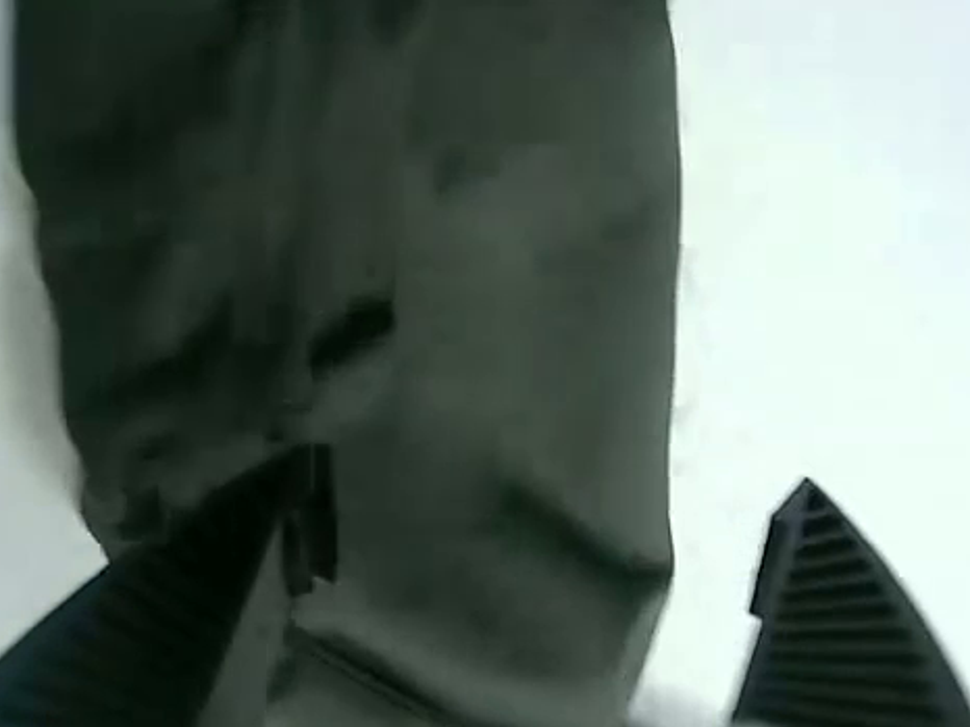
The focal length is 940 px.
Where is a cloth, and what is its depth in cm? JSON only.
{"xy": [346, 115], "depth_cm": 21.1}
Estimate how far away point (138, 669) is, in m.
0.090
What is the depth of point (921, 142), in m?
0.229
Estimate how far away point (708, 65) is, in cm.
22.0
